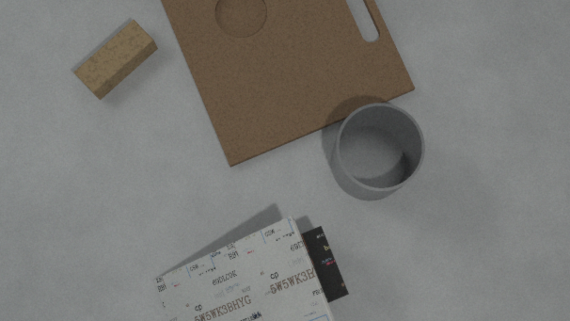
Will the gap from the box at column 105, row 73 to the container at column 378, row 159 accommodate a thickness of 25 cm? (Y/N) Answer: N
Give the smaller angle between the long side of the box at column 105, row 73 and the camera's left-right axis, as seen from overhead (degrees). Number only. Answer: 44
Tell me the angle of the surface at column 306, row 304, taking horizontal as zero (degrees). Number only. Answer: 38
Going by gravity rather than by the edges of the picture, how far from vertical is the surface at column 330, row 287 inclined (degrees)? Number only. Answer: 90
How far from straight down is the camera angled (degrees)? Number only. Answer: 8
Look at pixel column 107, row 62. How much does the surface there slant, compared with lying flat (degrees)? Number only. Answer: 0
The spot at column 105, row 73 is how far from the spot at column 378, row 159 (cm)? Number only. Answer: 24
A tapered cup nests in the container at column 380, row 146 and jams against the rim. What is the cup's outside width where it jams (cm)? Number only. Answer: 6
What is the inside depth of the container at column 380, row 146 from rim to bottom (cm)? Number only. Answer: 8
